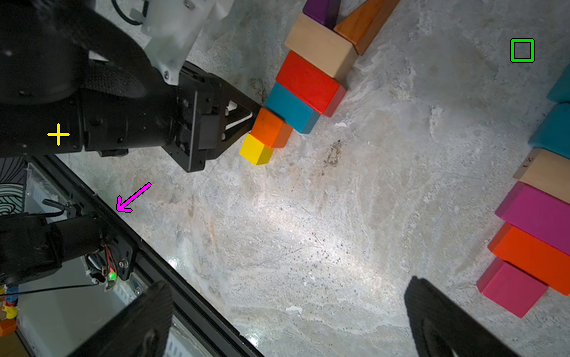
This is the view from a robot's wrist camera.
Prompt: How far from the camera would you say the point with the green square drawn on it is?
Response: 177 mm

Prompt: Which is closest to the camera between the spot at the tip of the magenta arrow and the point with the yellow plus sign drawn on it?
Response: the point with the yellow plus sign drawn on it

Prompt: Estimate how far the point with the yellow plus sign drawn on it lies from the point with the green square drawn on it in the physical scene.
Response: 322 mm

